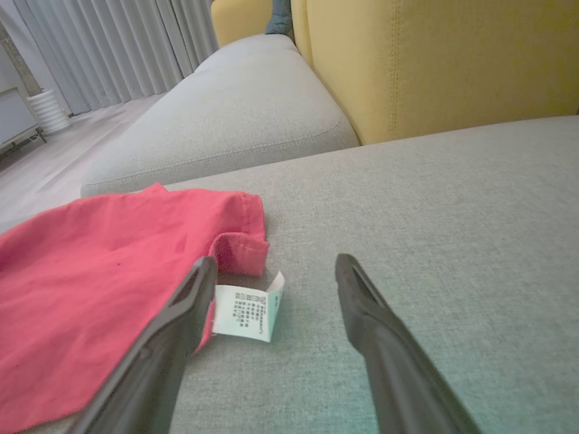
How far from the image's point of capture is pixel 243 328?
0.147 metres

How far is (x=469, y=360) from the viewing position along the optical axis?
129 millimetres

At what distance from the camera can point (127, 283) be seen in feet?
0.586

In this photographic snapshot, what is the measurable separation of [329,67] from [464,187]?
2.405 ft

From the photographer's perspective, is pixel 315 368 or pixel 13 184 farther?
pixel 13 184

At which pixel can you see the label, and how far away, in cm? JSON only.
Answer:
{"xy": [247, 310], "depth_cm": 14.9}

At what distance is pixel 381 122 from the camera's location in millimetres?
491

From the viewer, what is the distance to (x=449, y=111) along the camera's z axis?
44.1 centimetres

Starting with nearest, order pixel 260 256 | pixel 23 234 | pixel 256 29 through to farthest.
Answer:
pixel 260 256, pixel 23 234, pixel 256 29

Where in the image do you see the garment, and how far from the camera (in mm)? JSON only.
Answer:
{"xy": [66, 271], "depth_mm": 220}

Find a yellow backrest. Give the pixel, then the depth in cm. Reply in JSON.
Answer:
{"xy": [452, 54], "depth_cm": 40.2}

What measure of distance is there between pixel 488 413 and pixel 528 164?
0.219 m

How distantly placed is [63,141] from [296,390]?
3.091m

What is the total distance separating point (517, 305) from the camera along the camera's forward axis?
0.482 ft

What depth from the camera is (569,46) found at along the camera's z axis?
39.9cm

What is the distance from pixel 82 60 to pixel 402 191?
4.147 meters

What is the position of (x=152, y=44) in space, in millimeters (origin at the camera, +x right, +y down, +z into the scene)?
(-1455, -1832, 3168)

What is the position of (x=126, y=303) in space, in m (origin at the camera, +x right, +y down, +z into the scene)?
(-0.097, 0.051, 0.167)

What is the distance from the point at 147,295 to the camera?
17.2cm

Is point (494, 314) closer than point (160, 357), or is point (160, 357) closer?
point (160, 357)
